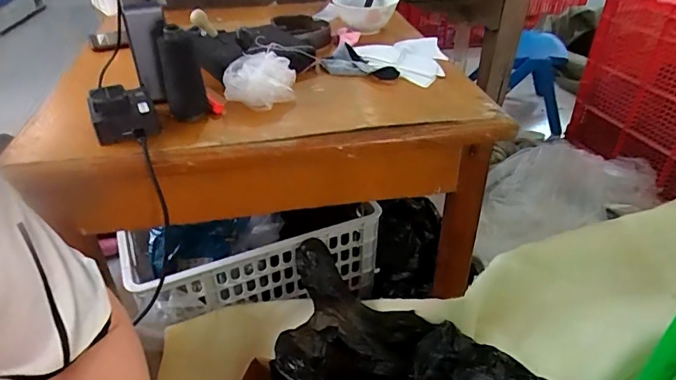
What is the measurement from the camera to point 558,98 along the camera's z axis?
214.2 centimetres

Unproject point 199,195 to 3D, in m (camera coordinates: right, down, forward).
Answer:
(-0.173, 0.007, 0.589)

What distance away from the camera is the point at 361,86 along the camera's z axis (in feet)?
2.307

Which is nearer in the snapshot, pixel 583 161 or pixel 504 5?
pixel 504 5

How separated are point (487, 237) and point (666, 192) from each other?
54.9cm

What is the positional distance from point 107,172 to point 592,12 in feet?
6.995

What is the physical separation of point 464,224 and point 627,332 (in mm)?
489

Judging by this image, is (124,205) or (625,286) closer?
(124,205)

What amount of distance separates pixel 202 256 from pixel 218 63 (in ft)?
1.198

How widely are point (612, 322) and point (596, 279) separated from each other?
0.111 meters

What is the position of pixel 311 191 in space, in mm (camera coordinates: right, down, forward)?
(-36, 1, 628)

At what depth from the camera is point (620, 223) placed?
1.219m

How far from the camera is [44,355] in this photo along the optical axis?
0.981ft

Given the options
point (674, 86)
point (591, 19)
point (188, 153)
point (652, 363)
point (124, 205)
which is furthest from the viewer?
point (591, 19)

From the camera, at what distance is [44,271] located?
0.955 feet

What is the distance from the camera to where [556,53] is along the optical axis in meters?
2.000

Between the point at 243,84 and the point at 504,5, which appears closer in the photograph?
the point at 243,84

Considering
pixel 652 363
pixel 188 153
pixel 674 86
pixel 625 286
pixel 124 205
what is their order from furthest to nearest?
1. pixel 674 86
2. pixel 625 286
3. pixel 652 363
4. pixel 124 205
5. pixel 188 153

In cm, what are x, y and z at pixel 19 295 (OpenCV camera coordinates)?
(-18.4, 6.1, 27.1)

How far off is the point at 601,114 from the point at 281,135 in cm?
129.9

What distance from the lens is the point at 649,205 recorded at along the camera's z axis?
132.5 cm

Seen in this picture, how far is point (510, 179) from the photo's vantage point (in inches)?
50.11

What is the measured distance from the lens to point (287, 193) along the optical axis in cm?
62.4
